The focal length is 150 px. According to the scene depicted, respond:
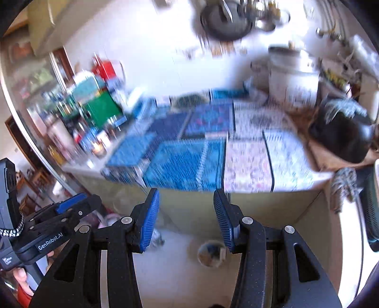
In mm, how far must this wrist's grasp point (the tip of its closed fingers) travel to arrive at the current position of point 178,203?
496

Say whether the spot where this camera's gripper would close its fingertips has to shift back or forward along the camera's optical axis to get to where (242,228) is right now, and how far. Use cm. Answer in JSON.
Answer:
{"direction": "back", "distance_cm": 5.8}

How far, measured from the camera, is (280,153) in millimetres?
370

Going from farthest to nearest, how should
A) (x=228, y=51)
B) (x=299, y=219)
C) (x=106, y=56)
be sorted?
(x=106, y=56)
(x=228, y=51)
(x=299, y=219)

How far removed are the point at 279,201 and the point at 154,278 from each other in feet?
3.229

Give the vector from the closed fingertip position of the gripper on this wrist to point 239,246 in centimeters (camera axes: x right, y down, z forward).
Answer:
(2.8, 1.0, -6.7)

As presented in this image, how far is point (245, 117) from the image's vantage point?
1.778 ft

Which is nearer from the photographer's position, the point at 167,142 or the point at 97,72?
the point at 167,142

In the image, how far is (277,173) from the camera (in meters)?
0.328

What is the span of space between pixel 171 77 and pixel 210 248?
104.8 centimetres

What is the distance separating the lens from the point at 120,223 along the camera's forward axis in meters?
0.074

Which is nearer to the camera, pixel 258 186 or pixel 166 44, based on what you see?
pixel 258 186

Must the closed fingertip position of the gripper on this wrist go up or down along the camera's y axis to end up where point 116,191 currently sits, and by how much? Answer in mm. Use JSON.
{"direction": "down", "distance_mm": 152}

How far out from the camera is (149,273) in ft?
2.654

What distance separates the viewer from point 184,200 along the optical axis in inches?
22.32

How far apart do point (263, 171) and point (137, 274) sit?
3.732 ft

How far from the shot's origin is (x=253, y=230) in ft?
0.215

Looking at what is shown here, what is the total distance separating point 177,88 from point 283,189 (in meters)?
0.750

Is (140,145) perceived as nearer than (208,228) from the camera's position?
Yes

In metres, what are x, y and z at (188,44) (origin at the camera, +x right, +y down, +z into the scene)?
(0.015, -0.587, 0.590)

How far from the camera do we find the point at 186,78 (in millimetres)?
739

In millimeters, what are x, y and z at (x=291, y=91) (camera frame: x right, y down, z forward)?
(413, -253, 412)

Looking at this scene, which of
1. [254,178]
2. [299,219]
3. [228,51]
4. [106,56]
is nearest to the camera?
[254,178]

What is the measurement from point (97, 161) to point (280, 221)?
918 millimetres

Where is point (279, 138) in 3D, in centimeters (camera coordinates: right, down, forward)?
(31.4, -6.2, 41.3)

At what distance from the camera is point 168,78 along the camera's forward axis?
76.0 centimetres

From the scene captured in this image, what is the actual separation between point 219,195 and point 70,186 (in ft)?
4.437
